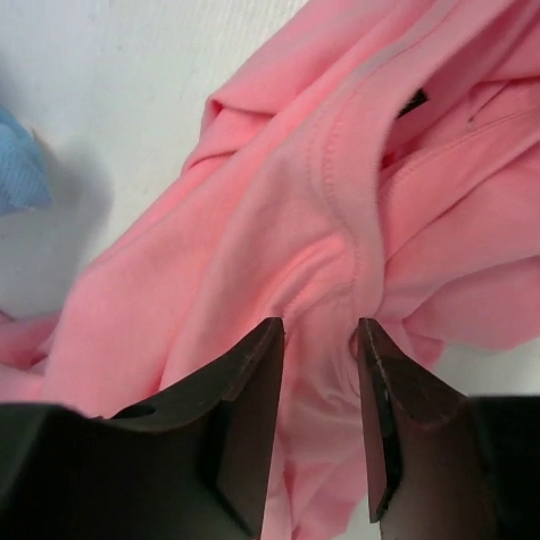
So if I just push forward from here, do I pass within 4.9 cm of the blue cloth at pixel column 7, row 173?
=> No
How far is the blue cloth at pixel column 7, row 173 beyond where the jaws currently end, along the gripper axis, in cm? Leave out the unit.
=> 5.2
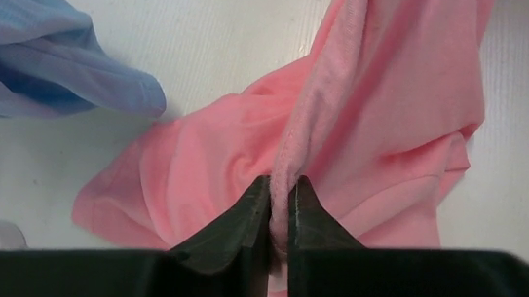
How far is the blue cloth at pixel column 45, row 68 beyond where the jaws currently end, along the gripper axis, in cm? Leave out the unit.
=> 7.8
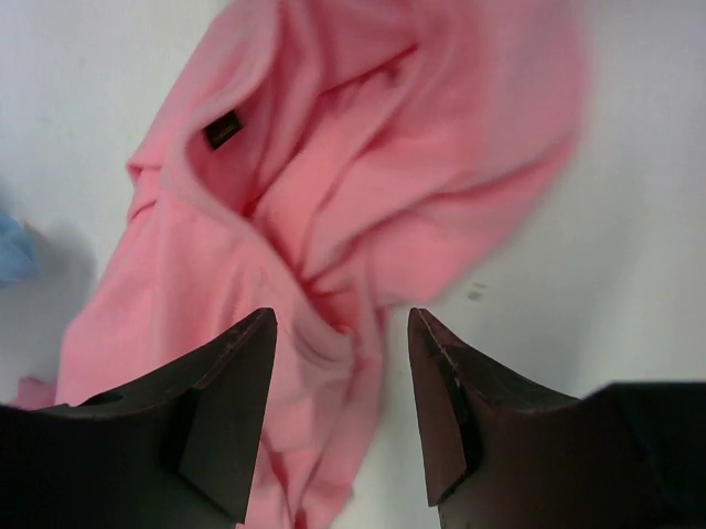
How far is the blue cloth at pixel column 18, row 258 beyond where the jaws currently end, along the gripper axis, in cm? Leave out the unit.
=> 5.0
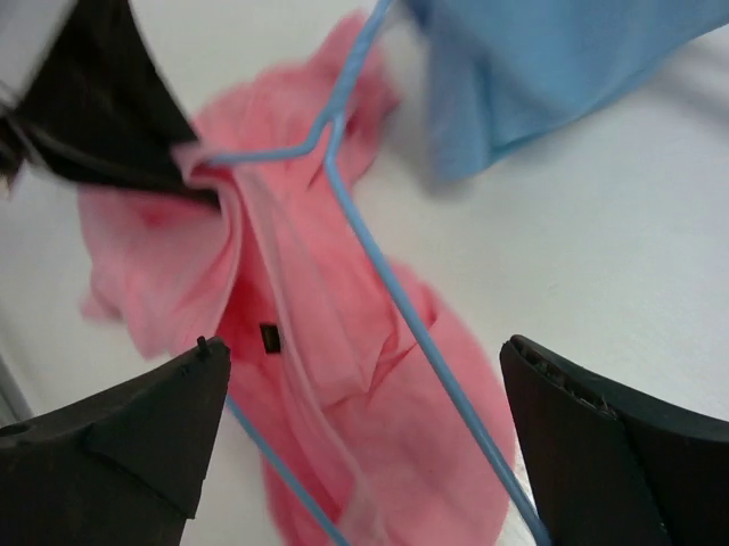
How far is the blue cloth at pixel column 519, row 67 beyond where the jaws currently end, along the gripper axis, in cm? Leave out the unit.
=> 16.6
